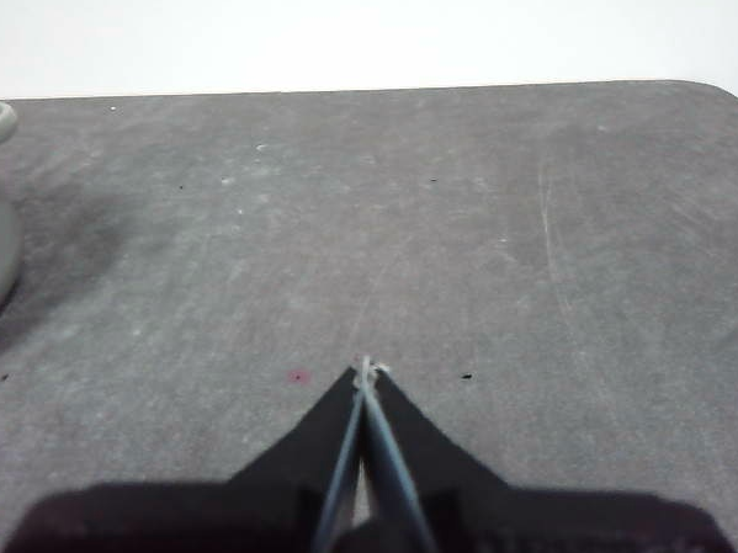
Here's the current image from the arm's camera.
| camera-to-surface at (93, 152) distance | 55.8 centimetres |
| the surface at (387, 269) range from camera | 37.1 centimetres |
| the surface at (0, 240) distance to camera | 32.0 centimetres |
